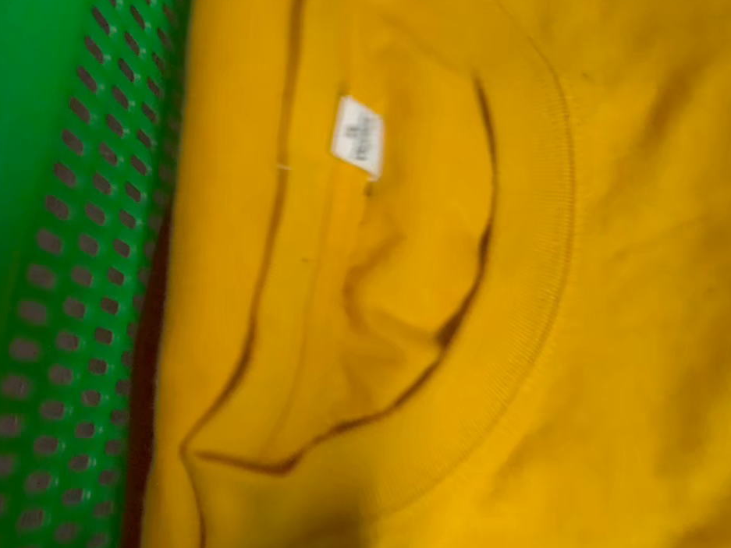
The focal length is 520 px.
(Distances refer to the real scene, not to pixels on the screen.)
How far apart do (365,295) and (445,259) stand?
0.022 metres

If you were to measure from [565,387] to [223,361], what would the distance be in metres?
0.080

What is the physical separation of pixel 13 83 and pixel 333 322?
0.278ft

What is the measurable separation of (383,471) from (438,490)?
1.3 centimetres

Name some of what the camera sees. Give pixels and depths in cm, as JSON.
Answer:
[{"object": "mustard yellow t-shirt", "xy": [669, 245], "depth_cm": 13.9}]

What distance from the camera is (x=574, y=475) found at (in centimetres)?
12.8

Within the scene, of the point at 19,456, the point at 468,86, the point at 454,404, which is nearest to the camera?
the point at 19,456

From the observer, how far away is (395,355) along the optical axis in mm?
129

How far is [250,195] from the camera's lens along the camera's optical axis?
11.8 centimetres

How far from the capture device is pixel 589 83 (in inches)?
5.82

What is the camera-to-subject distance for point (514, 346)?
0.131m

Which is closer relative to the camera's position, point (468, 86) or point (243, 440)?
point (243, 440)

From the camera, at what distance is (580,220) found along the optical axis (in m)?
0.140

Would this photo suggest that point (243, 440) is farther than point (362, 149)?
No

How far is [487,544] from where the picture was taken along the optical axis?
0.123m

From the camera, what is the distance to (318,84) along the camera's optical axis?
0.130 meters

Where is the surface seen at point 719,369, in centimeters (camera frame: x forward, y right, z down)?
(13.0, 7.6, 2.0)

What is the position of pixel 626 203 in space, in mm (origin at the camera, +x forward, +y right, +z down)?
(142, 62, -16)
